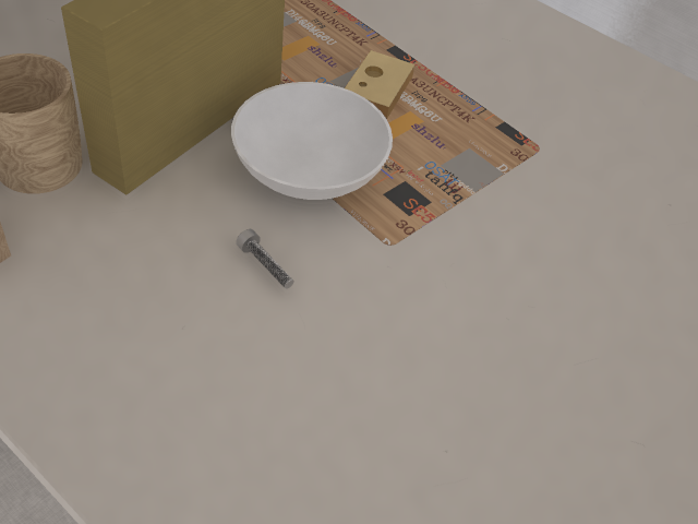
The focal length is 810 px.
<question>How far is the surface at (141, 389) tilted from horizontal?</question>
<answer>0 deg</answer>
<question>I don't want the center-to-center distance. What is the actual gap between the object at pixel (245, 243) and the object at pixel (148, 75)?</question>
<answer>0.113m</answer>
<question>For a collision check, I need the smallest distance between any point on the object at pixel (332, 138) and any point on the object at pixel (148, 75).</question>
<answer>0.027m</answer>
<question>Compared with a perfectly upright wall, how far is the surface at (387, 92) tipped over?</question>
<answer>90 deg</answer>
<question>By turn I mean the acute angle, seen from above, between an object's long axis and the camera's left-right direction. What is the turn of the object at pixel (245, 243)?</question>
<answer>50 deg</answer>
